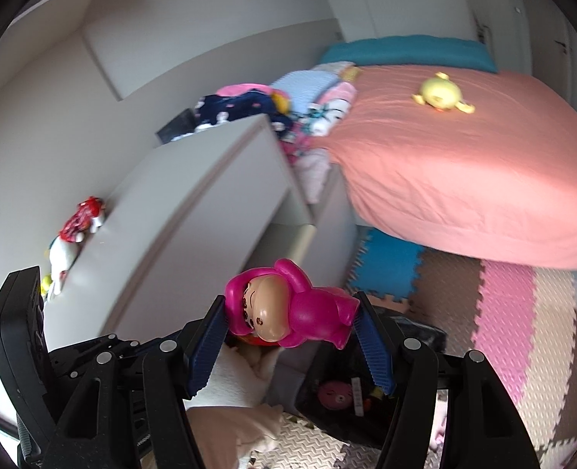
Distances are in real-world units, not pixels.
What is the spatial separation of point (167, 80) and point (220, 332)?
87.5 cm

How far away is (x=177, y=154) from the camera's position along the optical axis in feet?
1.470

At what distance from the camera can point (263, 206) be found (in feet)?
1.418

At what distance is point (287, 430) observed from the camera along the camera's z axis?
588mm

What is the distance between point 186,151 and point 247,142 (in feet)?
0.516

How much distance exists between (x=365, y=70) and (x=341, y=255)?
4.218 feet

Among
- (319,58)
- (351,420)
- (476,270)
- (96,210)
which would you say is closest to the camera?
(96,210)

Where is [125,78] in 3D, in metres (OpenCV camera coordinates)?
(-0.516, -0.496, 0.484)

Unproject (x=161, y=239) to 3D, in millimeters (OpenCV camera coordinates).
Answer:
(-157, 5, 261)

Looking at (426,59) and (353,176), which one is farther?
(426,59)

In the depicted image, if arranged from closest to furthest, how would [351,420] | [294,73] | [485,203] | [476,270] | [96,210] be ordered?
[96,210] → [351,420] → [485,203] → [476,270] → [294,73]

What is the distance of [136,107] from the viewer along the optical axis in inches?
21.85

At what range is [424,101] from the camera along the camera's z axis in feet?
2.440

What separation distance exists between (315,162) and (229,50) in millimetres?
714

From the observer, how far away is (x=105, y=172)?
522 mm

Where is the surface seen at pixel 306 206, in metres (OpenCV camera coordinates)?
(0.044, -0.069, 0.578)

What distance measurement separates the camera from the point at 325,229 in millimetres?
676

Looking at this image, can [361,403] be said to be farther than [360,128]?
No

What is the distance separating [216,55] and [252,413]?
128.9 centimetres

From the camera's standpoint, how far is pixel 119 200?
449mm

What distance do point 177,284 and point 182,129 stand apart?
2.141 feet

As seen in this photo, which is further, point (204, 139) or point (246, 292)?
point (204, 139)

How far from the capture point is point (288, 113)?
2.429 feet
